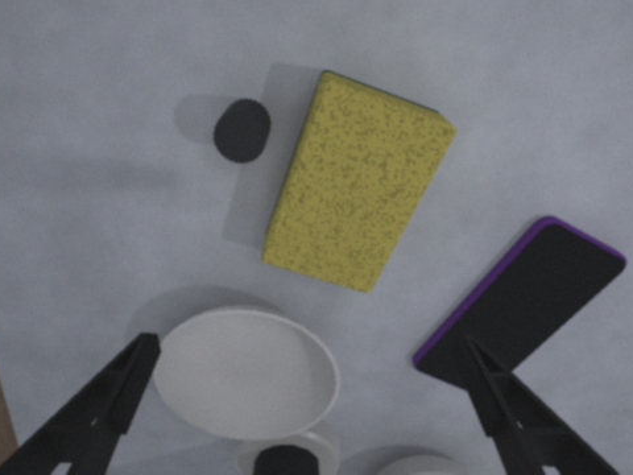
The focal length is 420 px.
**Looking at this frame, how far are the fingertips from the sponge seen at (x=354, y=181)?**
approximately 10.6 cm

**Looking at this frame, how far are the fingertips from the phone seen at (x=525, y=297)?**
approximately 20.8 cm

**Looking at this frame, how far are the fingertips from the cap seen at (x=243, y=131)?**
approximately 11.7 cm

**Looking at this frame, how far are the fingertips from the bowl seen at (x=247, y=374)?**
approximately 21.3 cm

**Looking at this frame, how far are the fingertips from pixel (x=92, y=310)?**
approximately 23.1 cm

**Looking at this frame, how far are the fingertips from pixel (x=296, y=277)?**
approximately 15.4 cm

